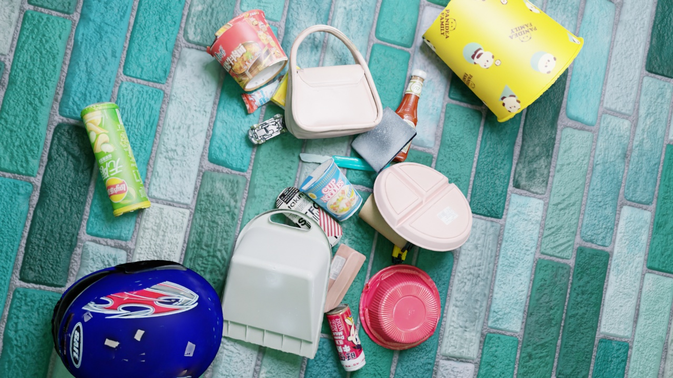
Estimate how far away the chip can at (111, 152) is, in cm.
94.5
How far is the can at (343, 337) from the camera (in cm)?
103.6
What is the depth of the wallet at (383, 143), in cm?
103.5
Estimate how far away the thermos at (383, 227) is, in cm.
103.6
